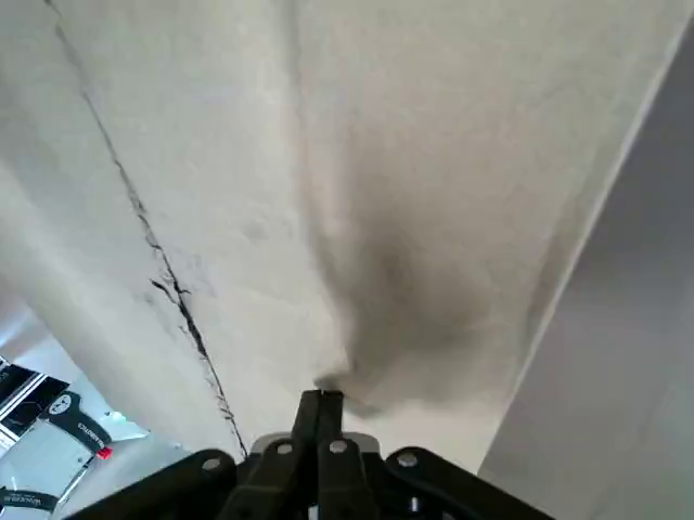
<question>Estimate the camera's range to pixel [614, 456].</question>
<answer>43.8 centimetres</answer>
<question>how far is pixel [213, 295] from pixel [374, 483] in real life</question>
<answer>12.6 centimetres</answer>
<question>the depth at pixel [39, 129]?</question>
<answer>16.9 centimetres</answer>
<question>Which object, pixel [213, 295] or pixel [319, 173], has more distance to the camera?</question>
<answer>pixel [213, 295]</answer>
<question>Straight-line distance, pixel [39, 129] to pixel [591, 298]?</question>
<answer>35.9 centimetres</answer>
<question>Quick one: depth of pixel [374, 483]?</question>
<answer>8.5 centimetres</answer>
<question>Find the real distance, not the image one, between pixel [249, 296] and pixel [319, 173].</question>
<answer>6.9 centimetres</answer>
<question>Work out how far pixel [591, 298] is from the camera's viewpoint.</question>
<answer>32.3 centimetres</answer>
